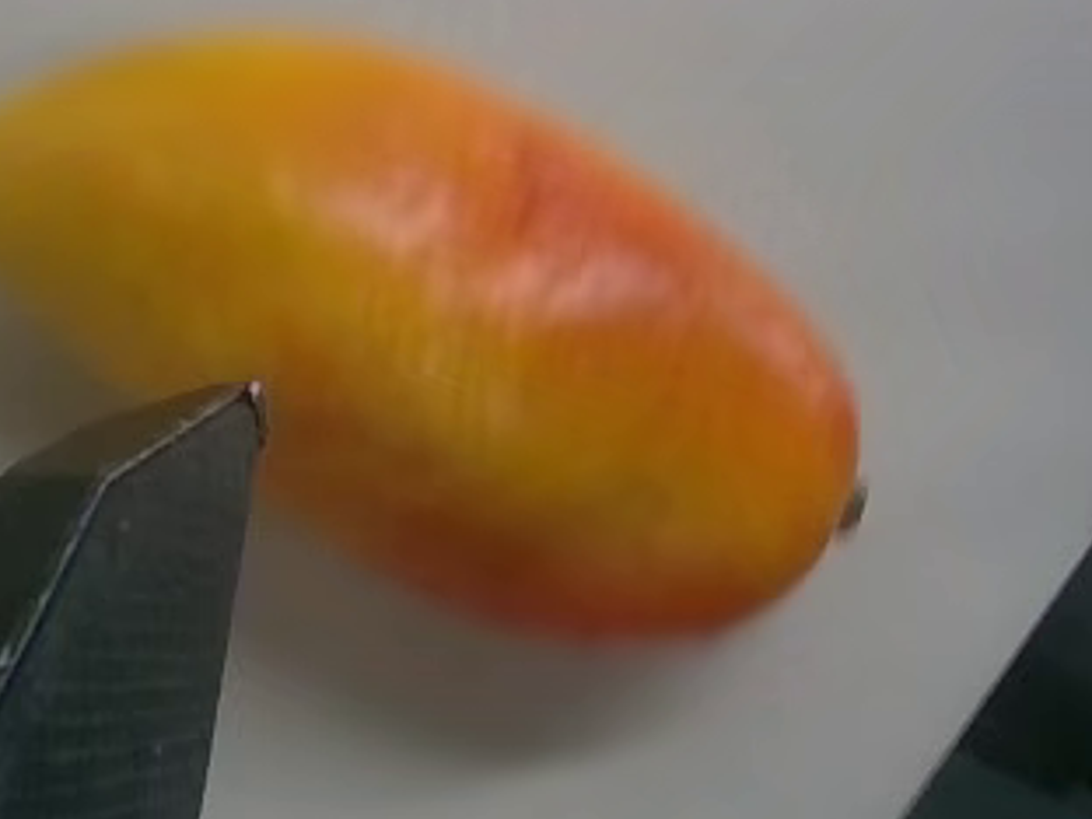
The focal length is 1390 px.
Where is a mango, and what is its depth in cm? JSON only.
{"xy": [407, 334], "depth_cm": 14.6}
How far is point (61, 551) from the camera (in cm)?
6.8
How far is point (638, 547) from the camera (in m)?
0.155
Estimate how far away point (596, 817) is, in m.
0.175
